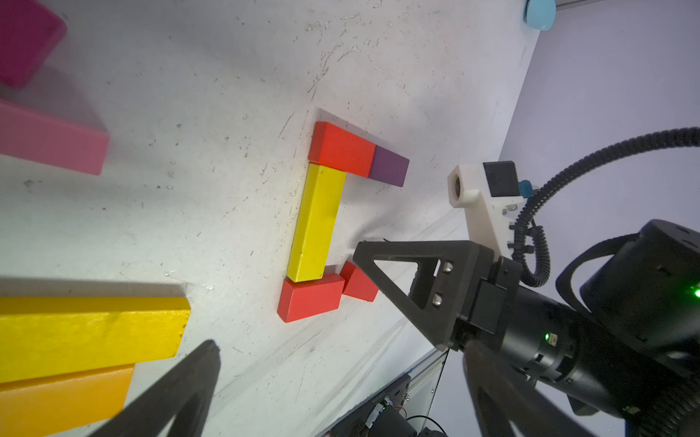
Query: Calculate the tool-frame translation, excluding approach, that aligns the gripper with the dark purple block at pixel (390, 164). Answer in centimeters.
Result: 4.5cm to the right; 2.1cm up
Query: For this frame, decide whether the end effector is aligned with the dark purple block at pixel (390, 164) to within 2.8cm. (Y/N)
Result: N
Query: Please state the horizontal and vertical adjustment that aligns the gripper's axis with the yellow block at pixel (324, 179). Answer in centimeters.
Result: 1.5cm to the left; 2.6cm up
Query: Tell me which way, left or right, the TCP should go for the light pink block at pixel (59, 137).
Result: Left
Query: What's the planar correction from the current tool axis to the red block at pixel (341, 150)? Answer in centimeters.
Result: 0.2cm to the left; 4.3cm up
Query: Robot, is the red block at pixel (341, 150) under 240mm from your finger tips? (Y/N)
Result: Y
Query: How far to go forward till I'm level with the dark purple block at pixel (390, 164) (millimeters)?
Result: 174mm
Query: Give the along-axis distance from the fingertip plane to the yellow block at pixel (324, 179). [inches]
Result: 4.7in
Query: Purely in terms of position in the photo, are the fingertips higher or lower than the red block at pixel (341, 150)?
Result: Lower
